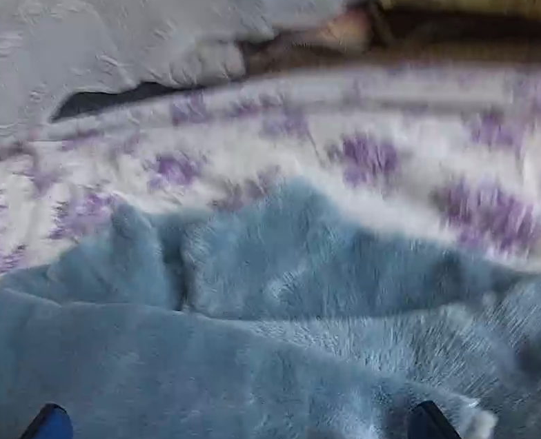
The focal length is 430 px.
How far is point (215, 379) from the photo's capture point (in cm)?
14.9

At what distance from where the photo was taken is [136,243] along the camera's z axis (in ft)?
0.828

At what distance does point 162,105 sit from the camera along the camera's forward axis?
41.4 centimetres

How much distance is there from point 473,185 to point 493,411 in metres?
0.158

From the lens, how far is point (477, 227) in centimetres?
23.0

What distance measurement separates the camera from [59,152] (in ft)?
1.451

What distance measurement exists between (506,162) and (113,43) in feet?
1.667

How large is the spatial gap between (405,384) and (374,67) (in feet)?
1.176

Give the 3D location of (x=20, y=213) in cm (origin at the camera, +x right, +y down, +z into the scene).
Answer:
(-25.0, -1.4, 37.8)

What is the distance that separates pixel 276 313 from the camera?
198 mm

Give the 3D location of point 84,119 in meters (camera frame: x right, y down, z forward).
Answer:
(-0.218, -0.127, 0.467)

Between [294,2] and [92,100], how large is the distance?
12.63 inches

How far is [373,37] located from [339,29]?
0.053m

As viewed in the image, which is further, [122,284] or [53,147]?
[53,147]

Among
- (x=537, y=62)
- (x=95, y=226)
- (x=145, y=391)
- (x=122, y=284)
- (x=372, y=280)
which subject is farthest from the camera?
(x=537, y=62)

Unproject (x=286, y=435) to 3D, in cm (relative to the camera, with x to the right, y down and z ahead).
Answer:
(0.6, 6.9, 12.4)

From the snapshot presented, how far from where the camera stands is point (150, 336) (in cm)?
17.3

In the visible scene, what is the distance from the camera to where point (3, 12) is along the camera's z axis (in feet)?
1.612

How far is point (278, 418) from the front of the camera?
13.0cm

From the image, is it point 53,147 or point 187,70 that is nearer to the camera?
point 53,147

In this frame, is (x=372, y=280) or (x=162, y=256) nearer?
(x=372, y=280)

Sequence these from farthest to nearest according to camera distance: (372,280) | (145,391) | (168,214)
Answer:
(168,214), (372,280), (145,391)

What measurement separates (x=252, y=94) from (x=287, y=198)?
0.531 feet
